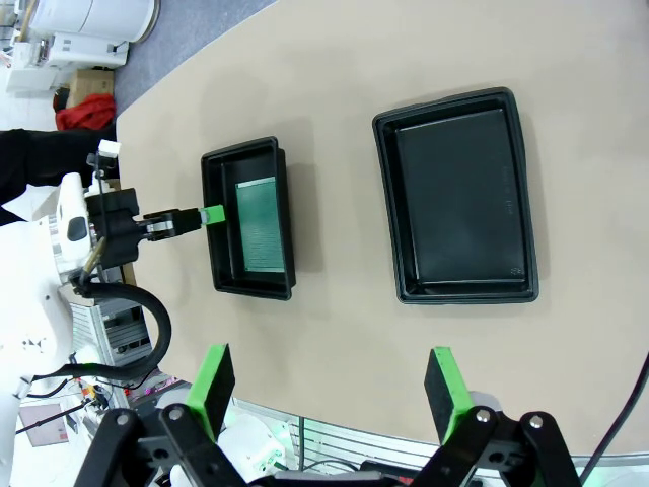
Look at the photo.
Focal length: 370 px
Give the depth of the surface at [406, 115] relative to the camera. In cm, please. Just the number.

32.3

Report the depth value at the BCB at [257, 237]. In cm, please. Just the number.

47.2

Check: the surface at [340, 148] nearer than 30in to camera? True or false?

True.

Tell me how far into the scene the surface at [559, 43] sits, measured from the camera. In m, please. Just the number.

0.246

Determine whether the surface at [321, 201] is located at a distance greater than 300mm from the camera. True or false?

True.

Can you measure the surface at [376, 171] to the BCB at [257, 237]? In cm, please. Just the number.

18.3

